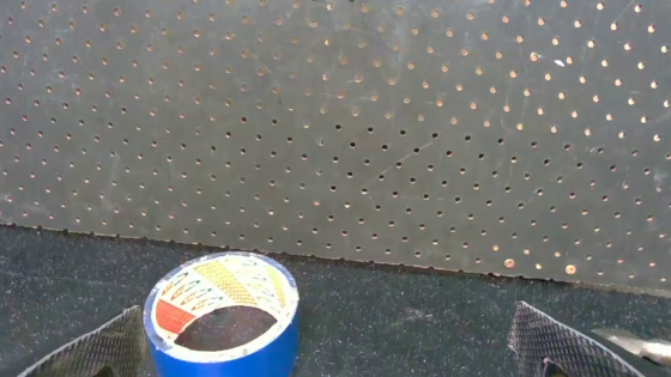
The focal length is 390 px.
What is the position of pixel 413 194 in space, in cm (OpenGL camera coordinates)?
(6.5, -0.5, -32.8)

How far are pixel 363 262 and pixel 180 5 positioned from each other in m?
0.259

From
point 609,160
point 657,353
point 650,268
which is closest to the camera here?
point 657,353

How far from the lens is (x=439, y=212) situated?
1.086 ft

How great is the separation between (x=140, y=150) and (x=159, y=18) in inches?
4.38

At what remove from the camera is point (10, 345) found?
0.261 metres

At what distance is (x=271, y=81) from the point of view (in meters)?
0.312

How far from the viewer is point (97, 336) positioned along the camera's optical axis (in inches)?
3.03

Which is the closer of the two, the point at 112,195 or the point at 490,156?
the point at 490,156

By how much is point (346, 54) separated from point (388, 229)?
0.148m

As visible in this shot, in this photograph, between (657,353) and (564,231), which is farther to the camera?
(564,231)

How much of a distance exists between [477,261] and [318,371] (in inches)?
6.65

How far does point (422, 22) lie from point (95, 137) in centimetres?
29.1

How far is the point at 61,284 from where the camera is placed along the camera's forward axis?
1.014 feet

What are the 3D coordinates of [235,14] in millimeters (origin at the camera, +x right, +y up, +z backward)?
(-77, 133, -298)

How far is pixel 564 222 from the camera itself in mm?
324

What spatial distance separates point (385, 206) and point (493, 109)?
11.4 centimetres

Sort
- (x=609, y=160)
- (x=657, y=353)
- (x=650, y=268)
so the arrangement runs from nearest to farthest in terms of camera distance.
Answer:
1. (x=657, y=353)
2. (x=609, y=160)
3. (x=650, y=268)

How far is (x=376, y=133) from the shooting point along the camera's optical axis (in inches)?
12.44

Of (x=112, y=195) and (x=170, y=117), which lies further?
(x=112, y=195)

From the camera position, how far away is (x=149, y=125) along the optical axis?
1.090 ft

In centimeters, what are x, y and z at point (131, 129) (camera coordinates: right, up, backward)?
(-17.7, 5.1, -33.5)

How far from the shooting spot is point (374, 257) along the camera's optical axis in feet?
1.144
